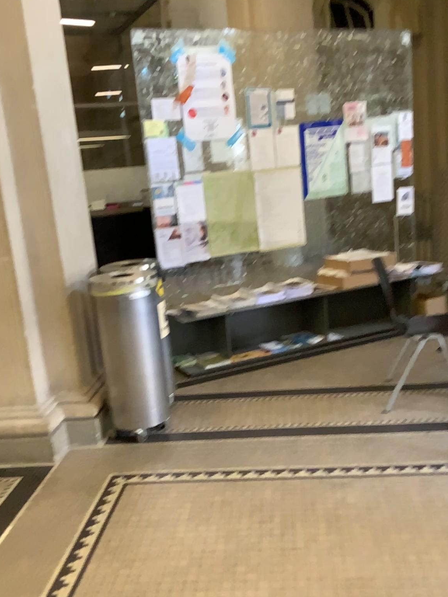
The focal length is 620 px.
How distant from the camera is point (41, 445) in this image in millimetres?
3236

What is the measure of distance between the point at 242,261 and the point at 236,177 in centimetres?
68

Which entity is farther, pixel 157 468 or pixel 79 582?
pixel 157 468

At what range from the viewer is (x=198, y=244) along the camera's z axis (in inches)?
183

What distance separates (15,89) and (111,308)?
1.21m

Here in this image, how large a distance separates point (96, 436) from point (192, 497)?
2.93ft

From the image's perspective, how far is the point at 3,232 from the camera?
3119 mm

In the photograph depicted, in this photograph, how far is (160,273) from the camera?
458cm

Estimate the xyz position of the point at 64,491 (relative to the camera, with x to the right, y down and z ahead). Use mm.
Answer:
(-746, 906, 2899)

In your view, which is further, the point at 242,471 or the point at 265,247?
the point at 265,247

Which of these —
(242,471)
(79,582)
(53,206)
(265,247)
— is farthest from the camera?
(265,247)

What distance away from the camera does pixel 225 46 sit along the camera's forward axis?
4.50 metres

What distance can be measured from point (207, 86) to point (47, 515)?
3.12m

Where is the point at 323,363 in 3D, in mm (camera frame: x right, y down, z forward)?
(706, 460, 4365)

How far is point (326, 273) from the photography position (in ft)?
16.0

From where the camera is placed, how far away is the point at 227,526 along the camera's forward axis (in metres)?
2.48

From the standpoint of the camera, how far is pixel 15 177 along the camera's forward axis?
10.4 feet

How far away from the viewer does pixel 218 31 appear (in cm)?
457

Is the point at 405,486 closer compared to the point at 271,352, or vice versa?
the point at 405,486

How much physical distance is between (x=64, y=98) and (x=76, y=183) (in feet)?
1.56

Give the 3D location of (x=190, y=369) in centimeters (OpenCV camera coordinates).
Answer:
(-24, 51, 441)

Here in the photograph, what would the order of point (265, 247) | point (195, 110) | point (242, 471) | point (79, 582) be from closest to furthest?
point (79, 582) < point (242, 471) < point (195, 110) < point (265, 247)

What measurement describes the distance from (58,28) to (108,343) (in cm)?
182
